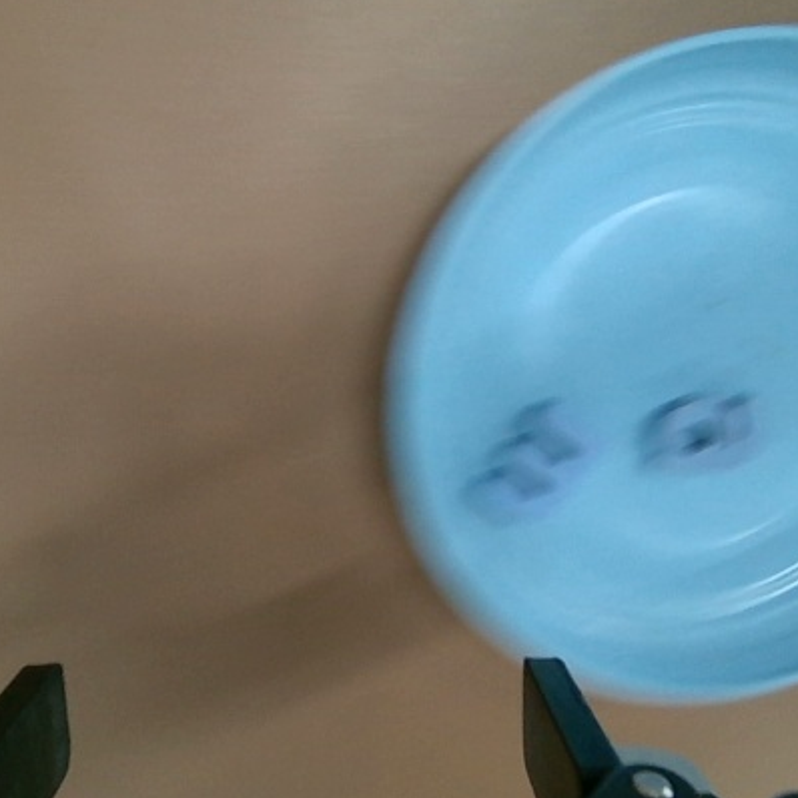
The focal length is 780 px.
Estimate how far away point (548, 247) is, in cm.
23.1
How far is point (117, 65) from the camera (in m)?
0.22
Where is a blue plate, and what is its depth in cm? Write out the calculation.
Pixel: (686, 363)
Endpoints: (684, 41), (684, 700)
Apparent size = 700 - 41 = 659 px
Physical size ≈ 19.5 cm
Distance from the camera = focal length * physical size / apparent size = 780 * 19.5 / 659 = 23.1 cm
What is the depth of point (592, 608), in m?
0.25
